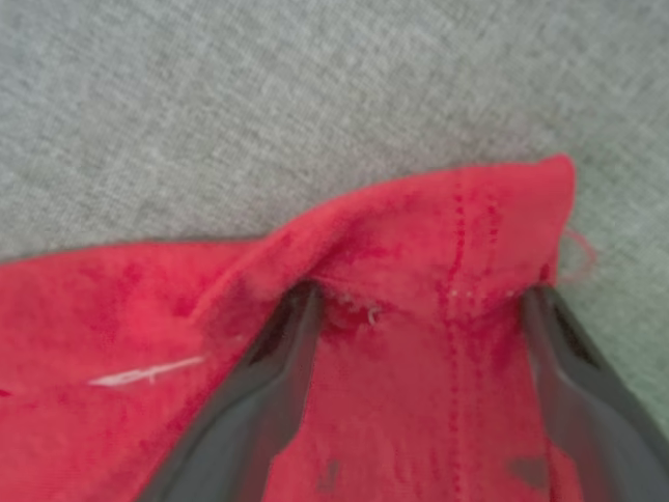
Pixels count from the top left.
distance from camera to the spot at pixel (x=259, y=26)? Roughly is fine. Spell it out.
Eight centimetres.
Next, the distance between the spot at pixel (x=259, y=26) and the spot at pixel (x=663, y=185). Roughly is fine. Spell it out.
Seven centimetres.
Not the pixel distance, the real one: how far is the spot at pixel (x=92, y=269) from the spot at pixel (x=448, y=128)? Roughly is fine. Spell it out.
Seven centimetres.
In this picture, how far from the camera is the spot at pixel (x=133, y=295)? Roughly is fine. Spell it out.
Ten centimetres.
